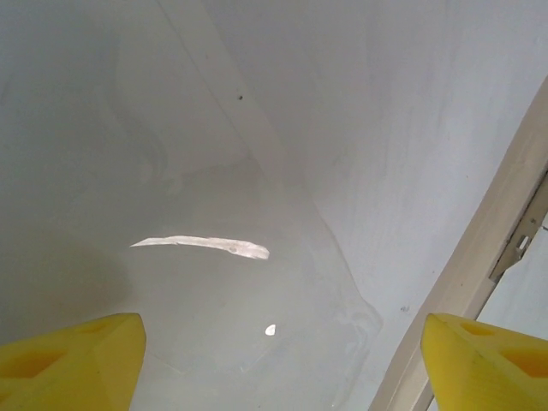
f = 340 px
Checking the spot at pixel (491, 263) against the spot at pixel (277, 98), the one with less depth is the spot at pixel (277, 98).
Weighing the spot at pixel (368, 171) against the spot at pixel (2, 101) for camera distance, the nearer is the spot at pixel (2, 101).
In camera coordinates, the spot at pixel (14, 187) has a depth of 3 in.
Taking depth into account, the spot at pixel (119, 399) and the spot at pixel (491, 263) are 9 in apart.
The spot at pixel (524, 357) lies at roughly 3 in from the camera.
The vector from the spot at pixel (2, 101) to the spot at pixel (368, 171) has a length of 5 in.
From the lens, the spot at pixel (119, 399) is about 3 in away.
